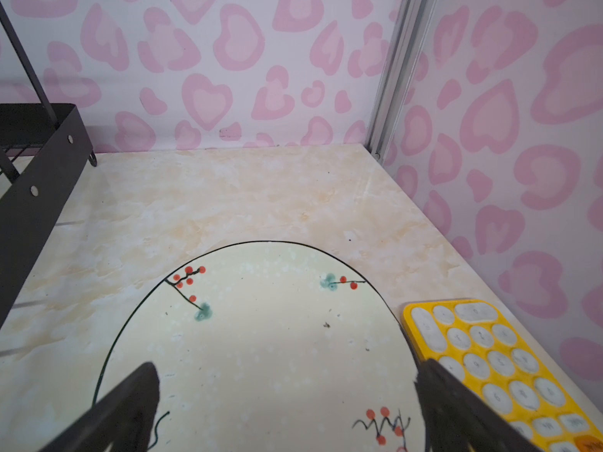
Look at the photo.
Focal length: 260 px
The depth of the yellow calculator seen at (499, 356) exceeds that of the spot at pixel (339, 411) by 0.03m.
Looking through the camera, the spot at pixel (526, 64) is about 0.28m away.
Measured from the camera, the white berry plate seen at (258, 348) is 0.19m away.
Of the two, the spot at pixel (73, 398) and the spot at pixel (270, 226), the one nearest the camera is the spot at pixel (73, 398).
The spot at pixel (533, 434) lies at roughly 0.16m from the camera.
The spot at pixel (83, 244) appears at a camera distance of 0.23m.
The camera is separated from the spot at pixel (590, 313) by 0.24m.
